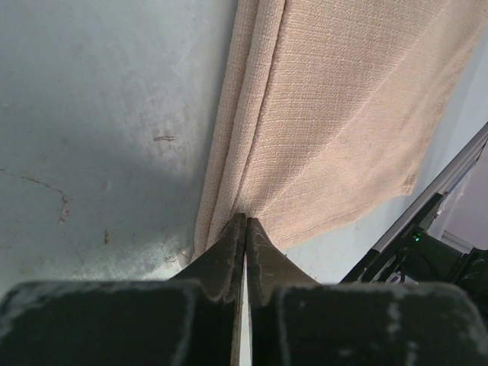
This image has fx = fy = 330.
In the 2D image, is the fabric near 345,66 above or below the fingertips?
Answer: above
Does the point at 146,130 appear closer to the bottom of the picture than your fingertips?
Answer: no
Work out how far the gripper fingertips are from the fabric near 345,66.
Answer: 8.4cm
